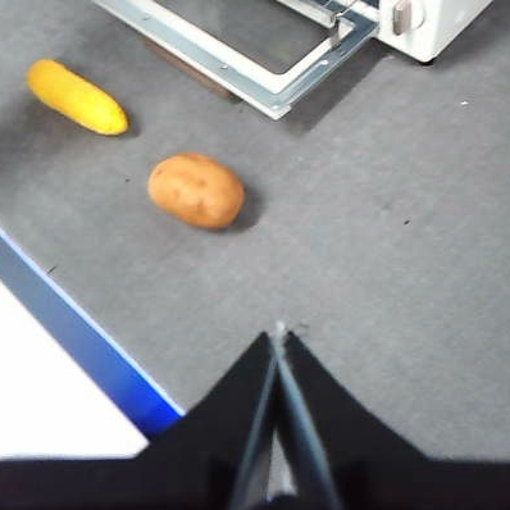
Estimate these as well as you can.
Q: What width must the gripper clear to close on the yellow vegetable @ (62,89) in millimetres?
A: ~41mm
Q: What width must the gripper clear to close on the potato @ (190,185) in millimetres?
A: ~60mm
Q: How much distance lies between the yellow vegetable @ (62,89) and the potato @ (190,185), point to point in millimetres?
A: ~203mm
Q: Please tell me how long the potato @ (190,185) is. [millimetres]
A: ~87mm
Q: When you look at this photo, can you tell me which of the two, the potato @ (190,185) or the yellow vegetable @ (62,89), is positioned farther away from the camera that took it?
A: the yellow vegetable
